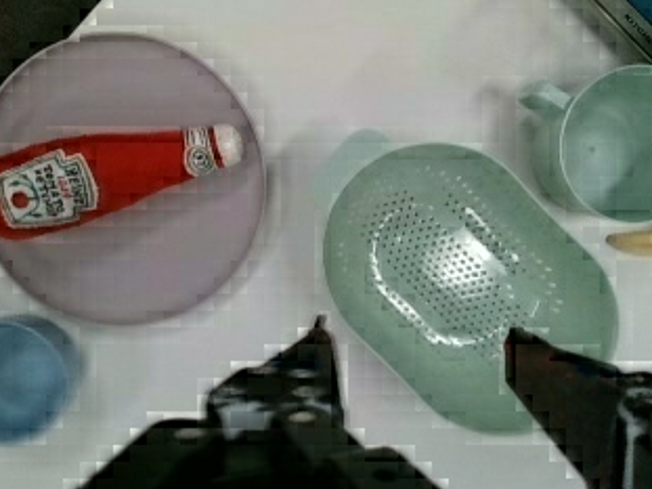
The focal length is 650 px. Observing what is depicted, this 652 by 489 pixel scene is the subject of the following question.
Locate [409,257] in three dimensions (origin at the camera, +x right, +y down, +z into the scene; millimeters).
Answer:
(72, 11, 557)

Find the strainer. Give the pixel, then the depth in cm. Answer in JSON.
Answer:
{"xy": [468, 280], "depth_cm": 55.9}

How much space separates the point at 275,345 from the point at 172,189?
0.545 ft

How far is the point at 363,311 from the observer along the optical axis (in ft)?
1.792

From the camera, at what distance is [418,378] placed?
1.787 ft

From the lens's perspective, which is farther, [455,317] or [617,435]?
[455,317]

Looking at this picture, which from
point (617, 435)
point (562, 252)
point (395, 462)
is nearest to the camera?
point (395, 462)

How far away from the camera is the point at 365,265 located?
0.551 meters

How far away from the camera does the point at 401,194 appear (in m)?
0.551

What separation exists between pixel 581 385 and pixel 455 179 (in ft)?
1.358

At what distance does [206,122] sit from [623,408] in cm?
49.3

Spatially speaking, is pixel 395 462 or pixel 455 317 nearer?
pixel 395 462

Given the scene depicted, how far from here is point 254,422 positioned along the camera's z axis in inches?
4.39

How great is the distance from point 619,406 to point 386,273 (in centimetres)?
42.9

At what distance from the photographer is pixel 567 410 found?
151 millimetres

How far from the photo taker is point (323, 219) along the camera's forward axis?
0.582m

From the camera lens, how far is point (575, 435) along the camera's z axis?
147mm

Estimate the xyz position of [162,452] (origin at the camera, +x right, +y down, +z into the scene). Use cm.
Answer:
(-2.5, 3.2, 9.8)
